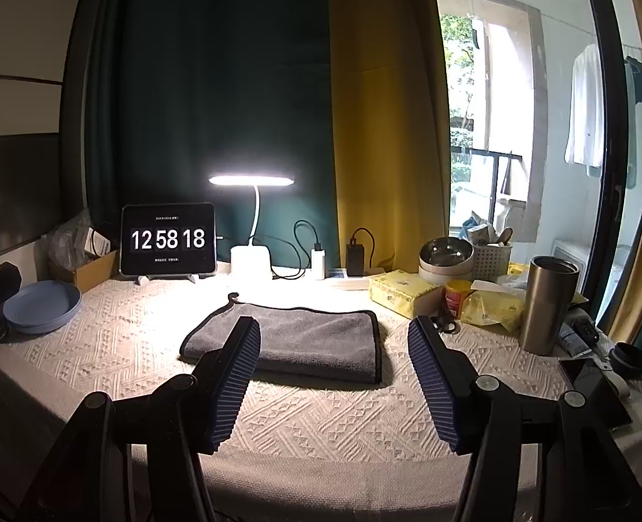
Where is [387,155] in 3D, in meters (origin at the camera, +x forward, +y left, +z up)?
(0.640, -0.143, 0.227)

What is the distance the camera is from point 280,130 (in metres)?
0.649

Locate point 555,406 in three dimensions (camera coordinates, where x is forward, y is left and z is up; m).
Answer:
(0.064, -0.066, -0.044)

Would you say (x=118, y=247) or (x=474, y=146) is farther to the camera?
(x=474, y=146)

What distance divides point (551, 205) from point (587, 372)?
87.06 inches

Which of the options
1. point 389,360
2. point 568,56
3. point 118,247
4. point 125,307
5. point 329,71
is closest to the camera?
point 389,360

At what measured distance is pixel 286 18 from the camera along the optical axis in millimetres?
541

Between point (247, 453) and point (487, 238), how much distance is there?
61.8cm

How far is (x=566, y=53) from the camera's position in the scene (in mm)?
1429

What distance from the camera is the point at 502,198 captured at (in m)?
2.138

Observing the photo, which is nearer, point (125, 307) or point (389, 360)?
point (389, 360)

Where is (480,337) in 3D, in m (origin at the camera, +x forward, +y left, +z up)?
(0.483, -0.274, -0.137)

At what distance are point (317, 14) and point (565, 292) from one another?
728 mm

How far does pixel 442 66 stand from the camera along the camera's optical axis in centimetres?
53.3

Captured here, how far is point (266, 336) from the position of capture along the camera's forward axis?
1.609 ft

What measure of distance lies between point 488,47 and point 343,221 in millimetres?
2377

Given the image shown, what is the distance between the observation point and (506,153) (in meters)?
2.058

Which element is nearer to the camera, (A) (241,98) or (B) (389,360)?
(B) (389,360)

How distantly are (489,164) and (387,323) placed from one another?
7.163 ft

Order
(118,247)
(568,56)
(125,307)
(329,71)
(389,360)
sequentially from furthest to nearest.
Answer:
(568,56)
(118,247)
(329,71)
(125,307)
(389,360)

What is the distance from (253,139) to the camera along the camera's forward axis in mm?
663

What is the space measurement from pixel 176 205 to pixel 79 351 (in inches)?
17.15

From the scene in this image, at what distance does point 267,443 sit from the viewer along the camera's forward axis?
30.0 centimetres
